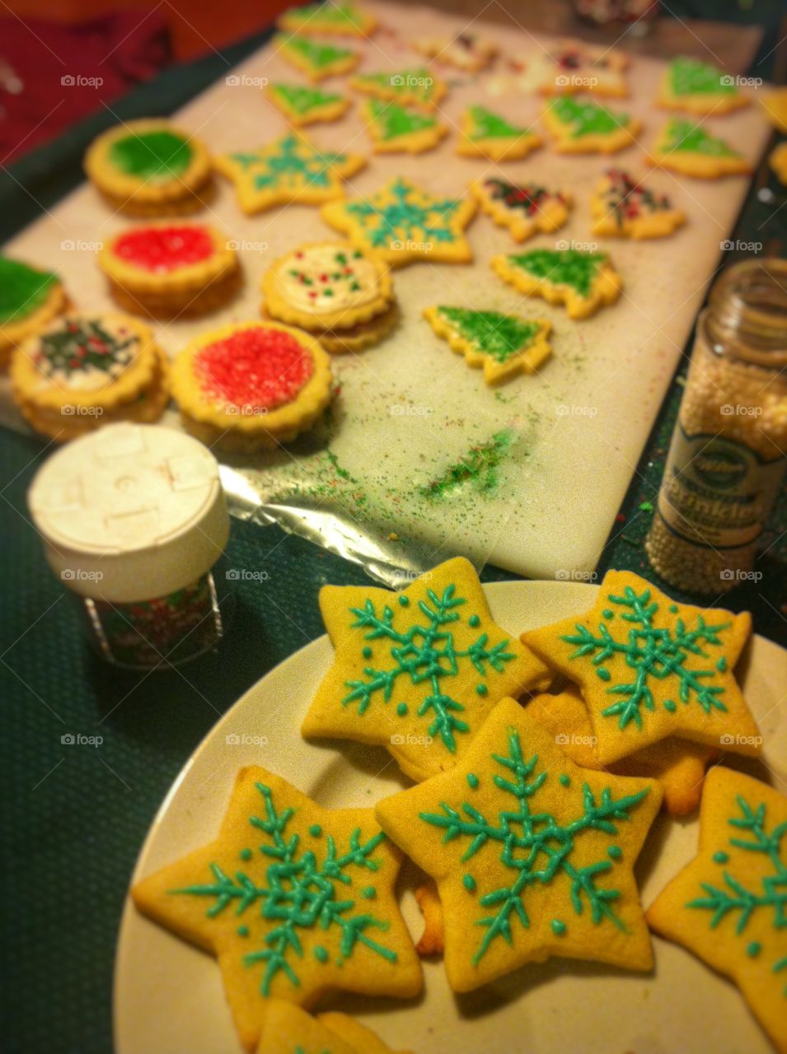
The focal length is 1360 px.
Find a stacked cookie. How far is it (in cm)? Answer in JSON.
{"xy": [89, 375], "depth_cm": 48.6}
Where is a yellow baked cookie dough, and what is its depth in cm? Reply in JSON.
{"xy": [562, 277], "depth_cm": 53.6}
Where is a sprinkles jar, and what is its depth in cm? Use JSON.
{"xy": [136, 540], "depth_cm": 38.2}
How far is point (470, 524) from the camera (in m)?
0.454
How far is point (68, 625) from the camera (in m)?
0.433
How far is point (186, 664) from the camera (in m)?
0.420
